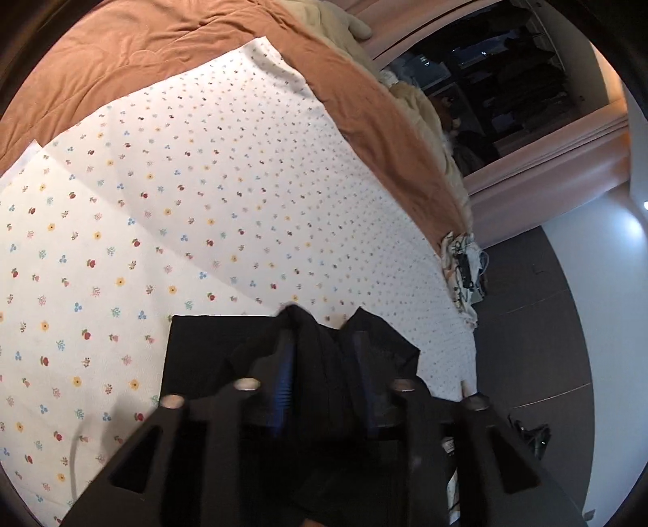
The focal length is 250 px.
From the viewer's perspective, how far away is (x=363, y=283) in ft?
1.299

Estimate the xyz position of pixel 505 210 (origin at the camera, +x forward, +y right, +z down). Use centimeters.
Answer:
(137.0, 129.9, -45.1)

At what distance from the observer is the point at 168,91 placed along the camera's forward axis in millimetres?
224

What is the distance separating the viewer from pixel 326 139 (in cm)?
48.0

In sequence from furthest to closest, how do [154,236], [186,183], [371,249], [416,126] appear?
[416,126] → [371,249] → [186,183] → [154,236]

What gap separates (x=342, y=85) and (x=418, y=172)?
342 millimetres

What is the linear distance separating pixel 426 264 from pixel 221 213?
22.87 inches

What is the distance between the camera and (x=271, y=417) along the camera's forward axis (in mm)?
63

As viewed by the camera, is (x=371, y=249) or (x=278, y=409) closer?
(x=278, y=409)

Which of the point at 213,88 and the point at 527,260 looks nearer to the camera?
the point at 213,88

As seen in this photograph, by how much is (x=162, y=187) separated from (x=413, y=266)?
554mm

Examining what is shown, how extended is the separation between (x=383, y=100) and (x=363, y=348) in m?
0.678

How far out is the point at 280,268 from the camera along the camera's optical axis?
0.279 metres

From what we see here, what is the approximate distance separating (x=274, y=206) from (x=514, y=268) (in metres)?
1.978

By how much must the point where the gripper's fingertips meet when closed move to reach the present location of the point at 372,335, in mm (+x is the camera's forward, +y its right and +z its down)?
(192, 69, 47)

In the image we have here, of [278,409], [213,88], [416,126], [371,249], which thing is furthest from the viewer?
[416,126]

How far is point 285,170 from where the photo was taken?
35.4 cm

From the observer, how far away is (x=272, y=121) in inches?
14.66

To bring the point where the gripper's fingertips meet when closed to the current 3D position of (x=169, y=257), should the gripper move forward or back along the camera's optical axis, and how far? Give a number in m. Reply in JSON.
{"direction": "forward", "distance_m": 0.054}

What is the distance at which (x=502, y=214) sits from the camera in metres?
1.403

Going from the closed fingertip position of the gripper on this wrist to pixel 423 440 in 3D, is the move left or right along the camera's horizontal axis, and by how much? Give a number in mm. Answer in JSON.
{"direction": "right", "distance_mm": 27}

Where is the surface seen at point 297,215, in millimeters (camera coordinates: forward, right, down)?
(336, -34, -81)

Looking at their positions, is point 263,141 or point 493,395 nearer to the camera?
point 263,141

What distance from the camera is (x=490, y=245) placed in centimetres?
166.6

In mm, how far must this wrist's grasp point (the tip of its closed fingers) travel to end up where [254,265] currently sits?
148

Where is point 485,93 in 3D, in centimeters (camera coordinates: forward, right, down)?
(124.3, 129.8, -143.2)

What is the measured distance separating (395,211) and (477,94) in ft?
6.092
